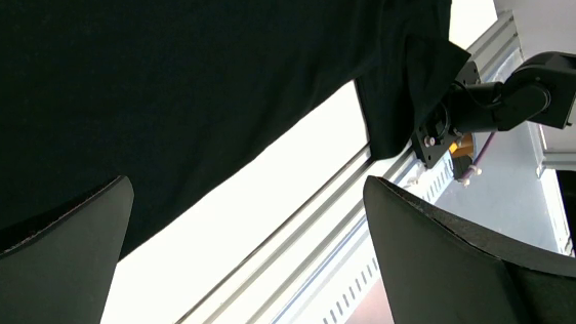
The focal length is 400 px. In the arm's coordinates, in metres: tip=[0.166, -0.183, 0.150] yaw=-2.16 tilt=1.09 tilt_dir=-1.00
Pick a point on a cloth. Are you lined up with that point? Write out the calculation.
Cloth: at (141, 34)
Going straight down, the gripper lands at: (116, 175)
Gap right in the image: about 0.014 m
Gap up in the image: about 0.096 m
Image right, in the arm's axes = (cos(yaw), sin(yaw)) = (cos(-2.16), sin(-2.16)) = (-0.556, -0.831)
Image up, in the arm's axes = (-sin(yaw), cos(yaw)) = (0.831, -0.556)
Move = gap right * image right + gap up * image up = 0.014 * (-0.556, -0.831) + 0.096 * (0.831, -0.556) = (0.072, -0.065) m
Goal = tip + move = (0.166, -0.183) + (0.072, -0.065) = (0.238, -0.248) m
Length of the move = sqrt(0.072^2 + (-0.065)^2) = 0.097 m
Lined up (within 0.02 m)? 0.097 >= 0.02, so no
